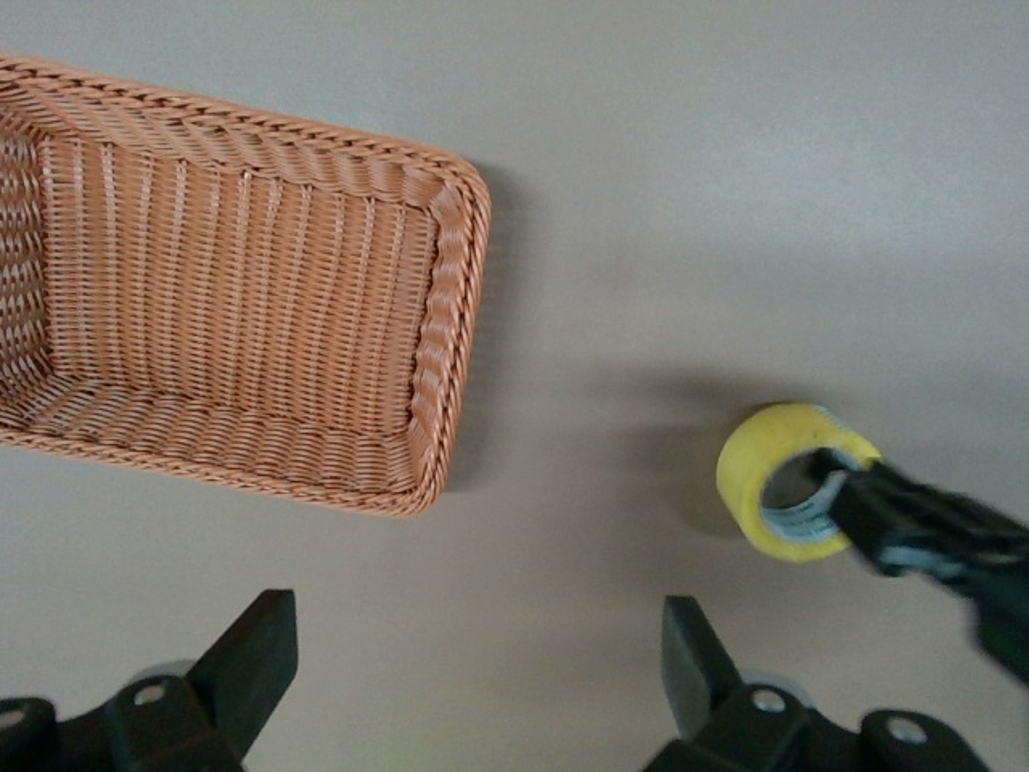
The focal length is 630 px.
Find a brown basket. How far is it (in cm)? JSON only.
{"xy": [241, 288], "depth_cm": 44.7}
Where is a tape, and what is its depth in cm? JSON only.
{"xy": [791, 531], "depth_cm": 46.9}
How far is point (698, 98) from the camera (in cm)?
42.0
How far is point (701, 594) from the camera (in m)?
0.532
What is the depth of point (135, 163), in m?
0.421
